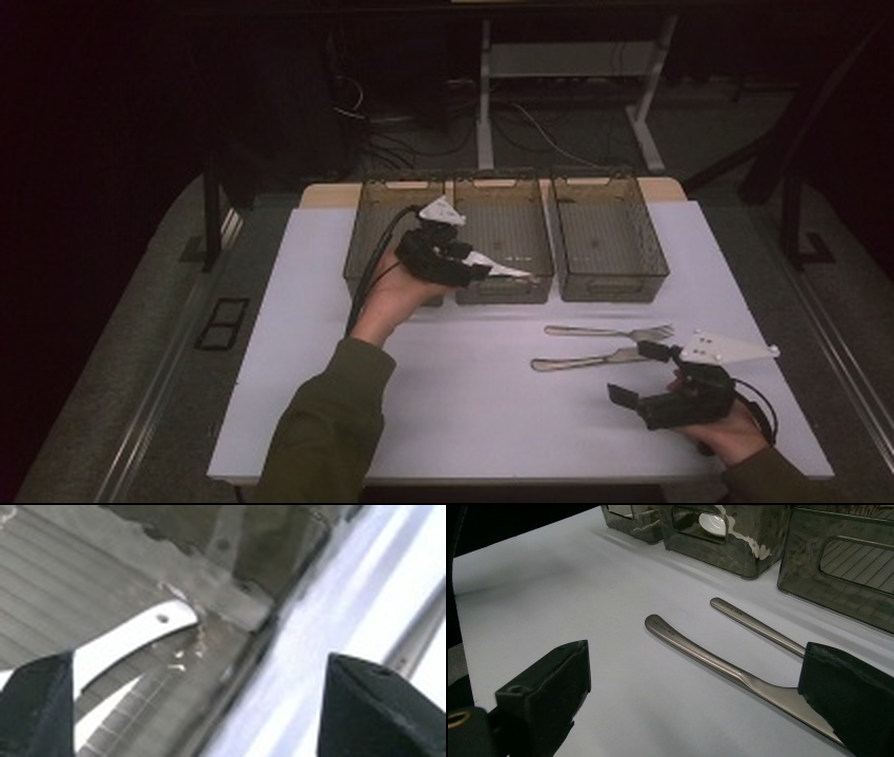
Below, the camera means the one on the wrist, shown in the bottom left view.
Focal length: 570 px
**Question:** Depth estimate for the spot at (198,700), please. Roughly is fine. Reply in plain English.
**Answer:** I'd estimate 244 mm.

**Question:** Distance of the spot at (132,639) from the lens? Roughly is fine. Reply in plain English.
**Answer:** Somewhere near 254 mm.

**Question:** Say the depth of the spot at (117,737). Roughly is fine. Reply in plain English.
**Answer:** Its depth is about 228 mm.

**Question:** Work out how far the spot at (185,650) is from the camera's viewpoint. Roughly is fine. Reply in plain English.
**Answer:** Roughly 258 mm.

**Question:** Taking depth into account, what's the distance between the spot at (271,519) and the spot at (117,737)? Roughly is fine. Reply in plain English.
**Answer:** Straight line: 109 mm.

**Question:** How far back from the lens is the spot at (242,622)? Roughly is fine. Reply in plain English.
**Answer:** I'd say 274 mm.

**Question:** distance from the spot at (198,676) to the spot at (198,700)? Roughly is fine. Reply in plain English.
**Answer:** Around 12 mm.

